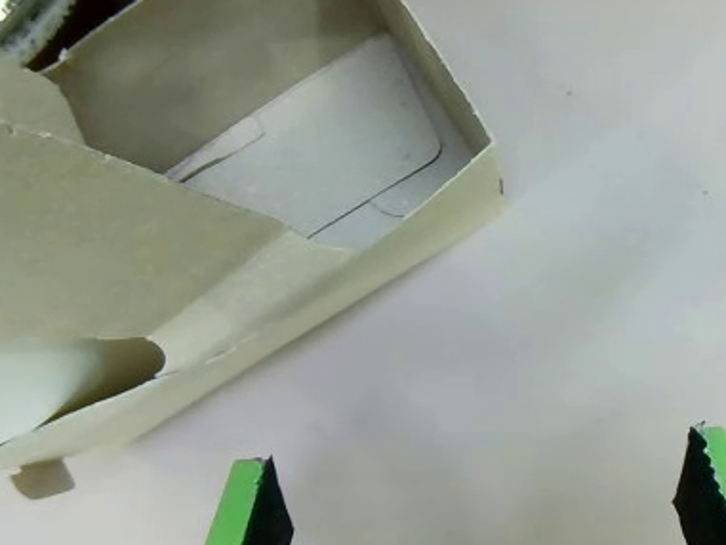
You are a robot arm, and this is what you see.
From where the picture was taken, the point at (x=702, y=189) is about 0.218 m away.
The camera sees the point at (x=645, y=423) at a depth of 0.217 m.
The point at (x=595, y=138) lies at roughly 0.229 m from the camera.
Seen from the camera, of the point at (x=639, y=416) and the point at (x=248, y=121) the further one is the point at (x=248, y=121).
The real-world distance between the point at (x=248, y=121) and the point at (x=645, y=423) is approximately 0.183 m.
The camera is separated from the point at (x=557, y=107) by 0.233 m.
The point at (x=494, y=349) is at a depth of 0.232 m.
